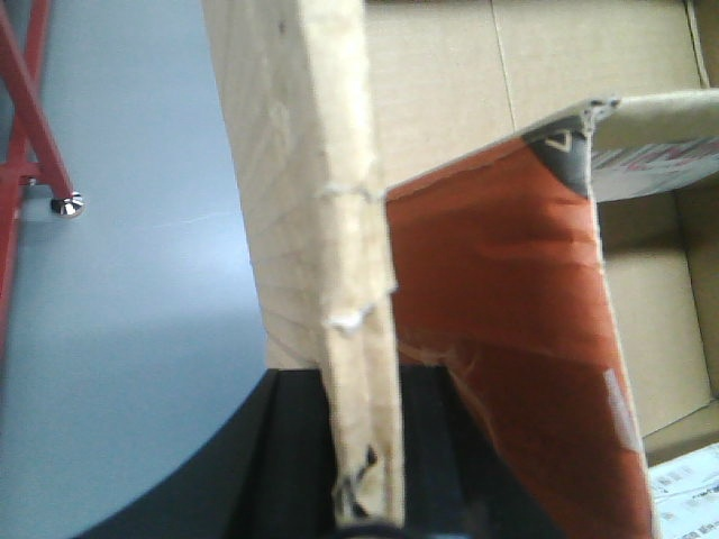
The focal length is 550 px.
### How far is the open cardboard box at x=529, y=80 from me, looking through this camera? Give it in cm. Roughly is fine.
Estimated at 31 cm.

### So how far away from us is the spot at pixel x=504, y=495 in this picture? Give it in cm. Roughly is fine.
Looks like 8 cm.

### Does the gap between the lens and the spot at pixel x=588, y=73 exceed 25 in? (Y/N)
N.

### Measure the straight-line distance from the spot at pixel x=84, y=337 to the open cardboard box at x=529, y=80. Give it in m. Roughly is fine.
My estimate is 1.02 m.

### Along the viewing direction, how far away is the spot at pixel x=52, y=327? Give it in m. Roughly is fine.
1.07 m, roughly.

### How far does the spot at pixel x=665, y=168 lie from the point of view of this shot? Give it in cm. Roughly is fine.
About 23 cm.

